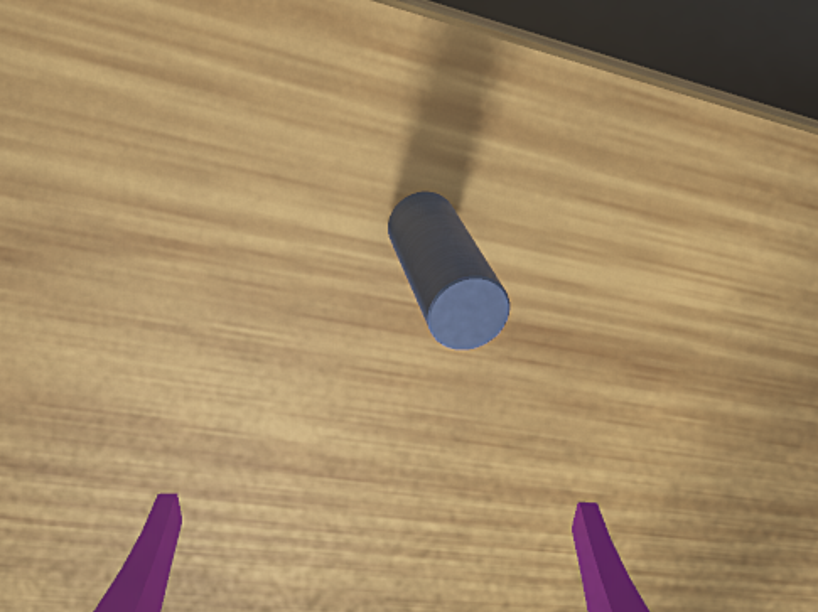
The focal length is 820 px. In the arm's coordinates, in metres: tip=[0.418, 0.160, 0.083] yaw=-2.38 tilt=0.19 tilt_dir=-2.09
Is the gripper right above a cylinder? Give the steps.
Cylinder: at (447, 272)
Spot straight below the gripper: (298, 198)
Offset right in the picture ≈ 0.040 m
Offset up in the picture ≈ 0.000 m
Picture right, in the arm's axes = (cos(yaw), sin(yaw)) = (cos(-2.38), sin(-2.38)) = (-0.724, -0.690)
Picture up, in the arm's axes = (-sin(yaw), cos(yaw)) = (0.690, -0.724)
Move = offset right × picture right + offset up × picture up = 0.040 × (-0.724, -0.690) + 0.000 × (0.690, -0.724) = (-0.029, -0.028) m
Target = tip + move = (0.418, 0.160) + (-0.029, -0.028) = (0.389, 0.132) m
Distance to move = √((-0.029)² + (-0.028)²) = 0.040 m
Lined up (within 0.02 m)? 0.040 ≥ 0.02, so no
